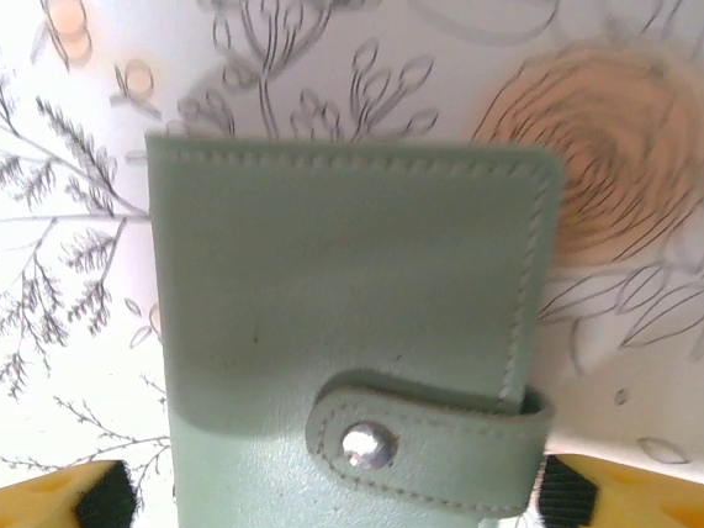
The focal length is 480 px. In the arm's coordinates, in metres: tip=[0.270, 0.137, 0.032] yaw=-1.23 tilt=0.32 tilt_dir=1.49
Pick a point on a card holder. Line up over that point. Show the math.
Card holder: at (340, 357)
Where the gripper would land: (337, 479)
Offset right in the image ~ 0.001 m
Offset up in the image ~ 0.026 m
Image right, in the arm's axes = (cos(yaw), sin(yaw)) = (cos(-1.23), sin(-1.23)) = (0.334, -0.942)
Image up, in the arm's axes = (-sin(yaw), cos(yaw)) = (0.942, 0.334)
Move = offset right * image right + offset up * image up = 0.001 * (0.334, -0.942) + 0.026 * (0.942, 0.334) = (0.025, 0.008) m
Goal = tip + move = (0.270, 0.137) + (0.025, 0.008) = (0.295, 0.145) m
Distance to move = sqrt(0.025**2 + 0.008**2) = 0.026 m
Lined up before moving (within 0.02 m)? 0.026 >= 0.02, so no
